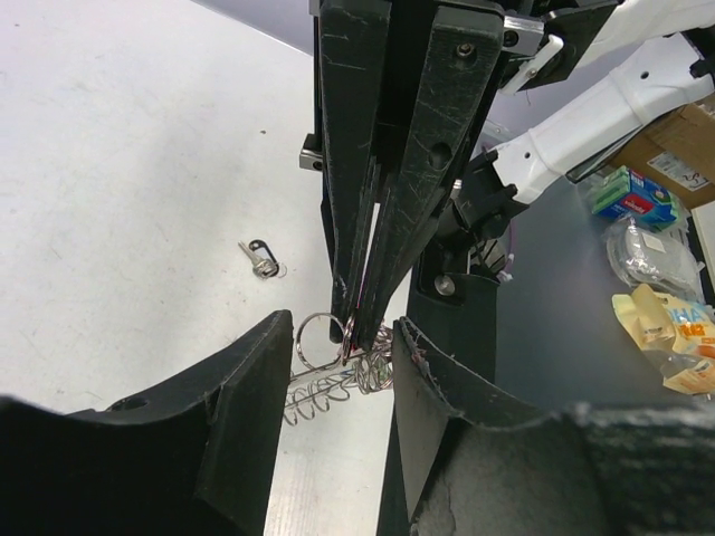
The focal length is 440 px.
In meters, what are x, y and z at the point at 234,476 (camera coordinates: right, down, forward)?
(-0.023, 0.039, 0.083)

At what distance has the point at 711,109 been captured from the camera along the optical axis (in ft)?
2.640

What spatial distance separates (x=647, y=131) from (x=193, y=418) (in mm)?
975

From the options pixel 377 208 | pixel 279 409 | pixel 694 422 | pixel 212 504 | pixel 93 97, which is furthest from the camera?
pixel 93 97

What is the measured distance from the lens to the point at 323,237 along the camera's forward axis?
1.803 feet

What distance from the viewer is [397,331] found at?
128 mm

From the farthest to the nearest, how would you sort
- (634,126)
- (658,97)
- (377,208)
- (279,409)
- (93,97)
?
1. (93,97)
2. (634,126)
3. (658,97)
4. (377,208)
5. (279,409)

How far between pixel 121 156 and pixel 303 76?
30.0 centimetres

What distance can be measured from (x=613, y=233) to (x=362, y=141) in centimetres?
73.5

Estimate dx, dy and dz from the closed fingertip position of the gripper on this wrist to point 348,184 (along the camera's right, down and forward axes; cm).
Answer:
(0.2, -4.9, 0.9)

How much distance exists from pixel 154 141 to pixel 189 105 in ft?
0.247

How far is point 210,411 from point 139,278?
42.1 centimetres

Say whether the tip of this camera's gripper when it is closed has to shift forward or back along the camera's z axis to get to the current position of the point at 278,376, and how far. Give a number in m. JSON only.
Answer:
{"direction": "back", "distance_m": 0.024}

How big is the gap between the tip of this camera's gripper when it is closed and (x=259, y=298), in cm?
34.9

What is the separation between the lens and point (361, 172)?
0.156m

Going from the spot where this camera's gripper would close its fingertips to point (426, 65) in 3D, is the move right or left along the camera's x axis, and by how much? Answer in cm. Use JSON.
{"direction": "right", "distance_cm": 2.7}

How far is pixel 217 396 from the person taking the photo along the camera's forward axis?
7.9cm

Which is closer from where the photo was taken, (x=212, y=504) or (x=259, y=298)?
(x=212, y=504)

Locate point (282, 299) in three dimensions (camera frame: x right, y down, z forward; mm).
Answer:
(-82, 30, 493)

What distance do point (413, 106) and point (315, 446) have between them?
14.60 inches

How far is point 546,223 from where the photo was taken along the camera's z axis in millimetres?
726

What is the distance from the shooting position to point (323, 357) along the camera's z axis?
18.94 inches

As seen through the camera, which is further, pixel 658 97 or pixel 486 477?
pixel 658 97

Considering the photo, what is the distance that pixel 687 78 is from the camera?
376mm

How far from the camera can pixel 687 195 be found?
2.952ft

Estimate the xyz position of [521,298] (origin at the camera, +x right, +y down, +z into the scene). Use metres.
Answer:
(0.239, 0.037, 0.632)

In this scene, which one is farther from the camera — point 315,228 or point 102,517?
point 315,228
